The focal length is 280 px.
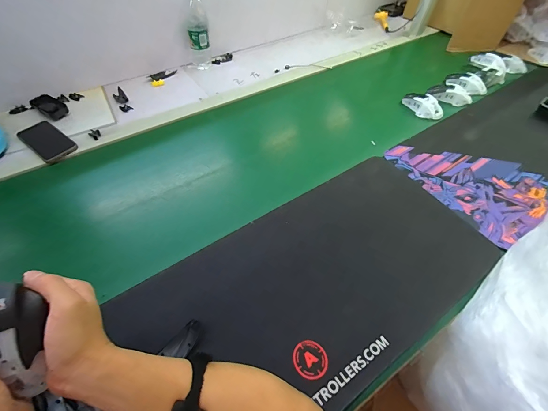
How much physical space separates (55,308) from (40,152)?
1.778 feet

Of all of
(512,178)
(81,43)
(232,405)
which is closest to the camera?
(232,405)

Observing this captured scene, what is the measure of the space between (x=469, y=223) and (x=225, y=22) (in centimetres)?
98.7

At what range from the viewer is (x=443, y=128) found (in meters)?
0.731

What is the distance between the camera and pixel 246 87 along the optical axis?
2.767 feet

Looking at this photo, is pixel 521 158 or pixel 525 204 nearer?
pixel 525 204

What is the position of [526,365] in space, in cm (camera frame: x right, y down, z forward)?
(28.8, 18.4, 34.7)

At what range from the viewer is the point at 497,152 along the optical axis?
2.270ft

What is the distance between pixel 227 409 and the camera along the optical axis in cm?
27.5

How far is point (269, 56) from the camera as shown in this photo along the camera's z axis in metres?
0.950

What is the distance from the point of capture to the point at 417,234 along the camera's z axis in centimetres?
52.9

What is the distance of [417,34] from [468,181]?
0.786 m

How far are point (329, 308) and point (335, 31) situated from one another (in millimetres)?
1088

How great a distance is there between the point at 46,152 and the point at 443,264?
84.4cm

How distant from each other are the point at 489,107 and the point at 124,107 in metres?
0.998

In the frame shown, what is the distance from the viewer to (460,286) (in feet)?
1.539

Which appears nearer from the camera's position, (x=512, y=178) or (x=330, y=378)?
(x=330, y=378)

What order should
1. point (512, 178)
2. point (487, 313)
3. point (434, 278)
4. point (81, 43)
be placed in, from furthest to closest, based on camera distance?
point (81, 43) → point (512, 178) → point (434, 278) → point (487, 313)

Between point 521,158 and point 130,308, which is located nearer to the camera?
point 130,308

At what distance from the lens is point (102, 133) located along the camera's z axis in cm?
66.5

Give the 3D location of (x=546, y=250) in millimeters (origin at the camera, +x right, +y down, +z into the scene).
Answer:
(340, 56, 375)

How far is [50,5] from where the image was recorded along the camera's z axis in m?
0.699

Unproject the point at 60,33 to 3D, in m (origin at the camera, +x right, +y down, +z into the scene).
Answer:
(-0.637, -0.512, 0.768)
